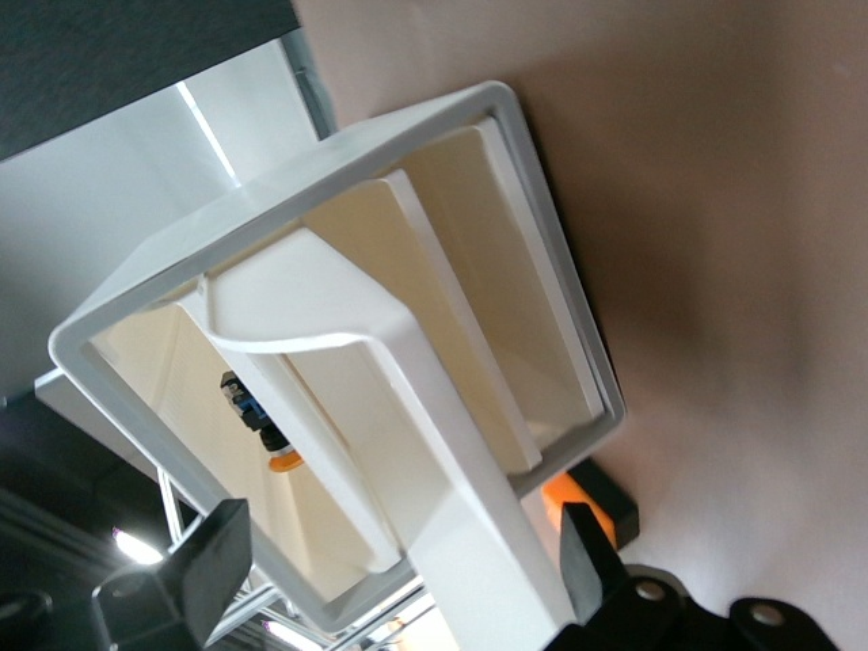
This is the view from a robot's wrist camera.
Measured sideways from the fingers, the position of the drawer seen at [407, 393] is 0.1 cm right.
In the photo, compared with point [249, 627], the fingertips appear higher.
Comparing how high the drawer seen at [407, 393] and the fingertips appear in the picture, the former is higher.
